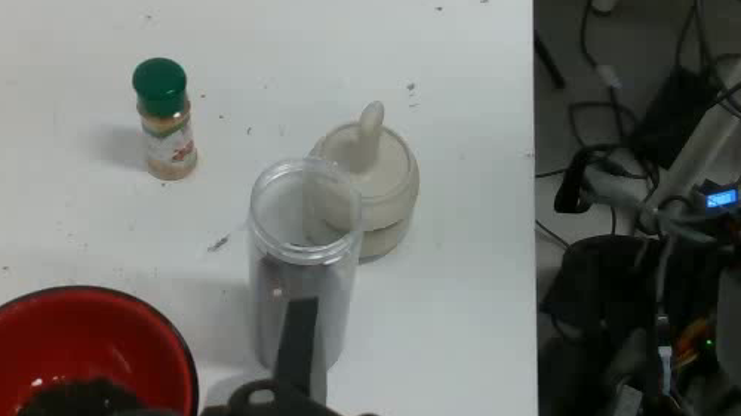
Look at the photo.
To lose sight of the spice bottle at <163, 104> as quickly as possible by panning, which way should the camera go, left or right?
right

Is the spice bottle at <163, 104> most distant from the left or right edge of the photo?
right

